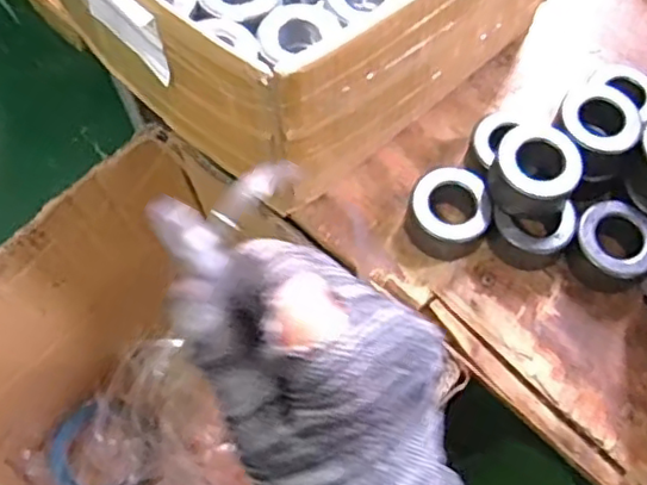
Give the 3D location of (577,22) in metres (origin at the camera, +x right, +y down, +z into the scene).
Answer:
(0.239, -0.207, 0.643)

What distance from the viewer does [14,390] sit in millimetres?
677

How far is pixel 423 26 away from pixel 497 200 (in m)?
0.15

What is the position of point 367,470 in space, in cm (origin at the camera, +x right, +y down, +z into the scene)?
(1.5, 7.4, 23.9)

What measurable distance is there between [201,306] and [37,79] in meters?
1.29

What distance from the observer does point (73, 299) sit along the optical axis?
644 millimetres

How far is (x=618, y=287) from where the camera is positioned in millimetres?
523

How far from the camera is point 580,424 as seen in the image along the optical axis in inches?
19.35

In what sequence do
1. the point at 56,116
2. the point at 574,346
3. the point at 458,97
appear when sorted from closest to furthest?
the point at 574,346 → the point at 458,97 → the point at 56,116

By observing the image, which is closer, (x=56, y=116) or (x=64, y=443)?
(x=64, y=443)

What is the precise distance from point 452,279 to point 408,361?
0.30 metres

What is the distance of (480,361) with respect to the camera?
20.18 inches

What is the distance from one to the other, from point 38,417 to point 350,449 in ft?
1.92

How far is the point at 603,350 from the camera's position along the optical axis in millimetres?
513

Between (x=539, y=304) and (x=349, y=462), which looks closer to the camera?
(x=349, y=462)

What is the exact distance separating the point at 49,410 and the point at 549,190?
53.3 centimetres

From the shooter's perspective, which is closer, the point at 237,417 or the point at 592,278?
the point at 237,417

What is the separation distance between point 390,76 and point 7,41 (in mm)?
1158

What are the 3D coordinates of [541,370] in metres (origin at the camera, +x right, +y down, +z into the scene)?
(0.155, 0.090, 0.505)

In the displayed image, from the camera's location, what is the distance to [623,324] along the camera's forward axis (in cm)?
51.8

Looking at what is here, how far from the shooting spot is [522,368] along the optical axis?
1.665 feet

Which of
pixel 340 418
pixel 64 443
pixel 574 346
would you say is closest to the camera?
pixel 340 418

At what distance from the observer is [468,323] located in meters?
0.52
